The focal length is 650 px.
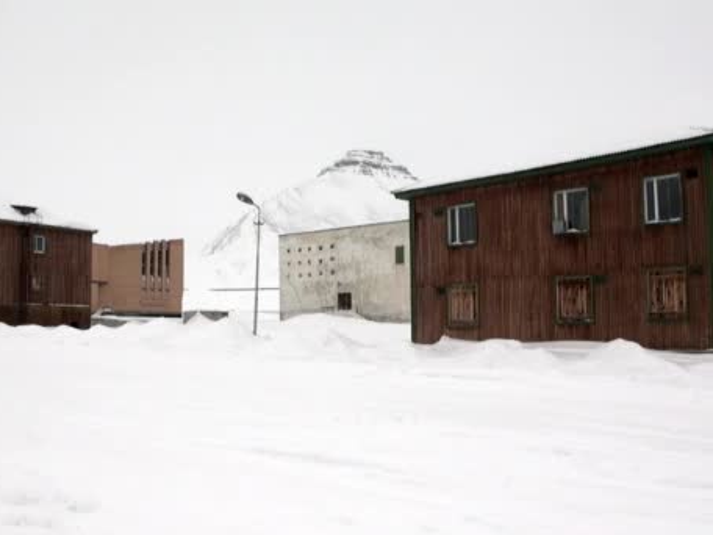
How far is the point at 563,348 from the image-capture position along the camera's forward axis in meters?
20.6

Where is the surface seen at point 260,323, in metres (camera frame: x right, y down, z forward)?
(-6.38, 3.68, 42.64)

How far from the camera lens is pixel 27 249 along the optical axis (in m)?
40.0

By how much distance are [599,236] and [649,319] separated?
2930mm

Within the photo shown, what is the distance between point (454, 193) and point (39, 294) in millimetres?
29084

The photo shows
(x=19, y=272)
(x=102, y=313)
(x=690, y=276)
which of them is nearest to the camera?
(x=690, y=276)

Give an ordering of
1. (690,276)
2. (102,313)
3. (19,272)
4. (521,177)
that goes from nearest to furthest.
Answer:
(690,276), (521,177), (19,272), (102,313)

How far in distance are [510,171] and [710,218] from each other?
627cm

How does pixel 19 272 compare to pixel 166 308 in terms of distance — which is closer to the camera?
pixel 19 272

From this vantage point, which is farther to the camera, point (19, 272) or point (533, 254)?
point (19, 272)

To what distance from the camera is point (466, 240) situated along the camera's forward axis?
23.9 metres

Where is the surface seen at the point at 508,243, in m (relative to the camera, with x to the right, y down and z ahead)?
(5.21, -0.83, 22.61)

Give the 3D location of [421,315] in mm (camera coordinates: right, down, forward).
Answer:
(2447, 1808, 24791)

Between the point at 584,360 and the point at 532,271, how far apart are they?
5.23 metres

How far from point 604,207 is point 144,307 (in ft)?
133

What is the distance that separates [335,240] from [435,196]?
17.9m

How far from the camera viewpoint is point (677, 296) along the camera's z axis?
1914 cm

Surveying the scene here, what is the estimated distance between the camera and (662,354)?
1872cm

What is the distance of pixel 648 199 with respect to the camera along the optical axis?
20.0 metres

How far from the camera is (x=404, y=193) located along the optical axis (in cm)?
2596

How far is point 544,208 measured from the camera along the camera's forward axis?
865 inches

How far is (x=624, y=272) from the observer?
65.9ft
